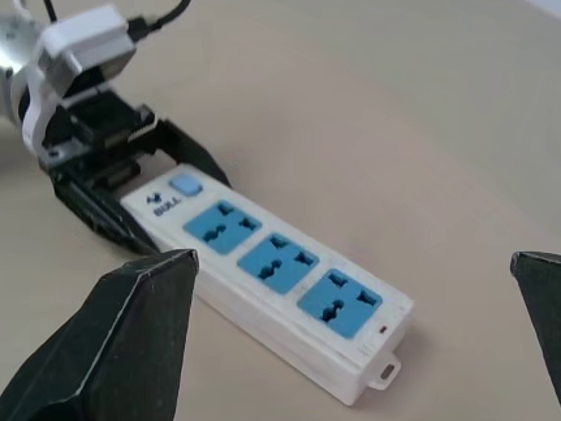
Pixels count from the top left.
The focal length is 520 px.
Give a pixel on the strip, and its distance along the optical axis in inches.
276,262, 11 inches
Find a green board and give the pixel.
no green board in this image
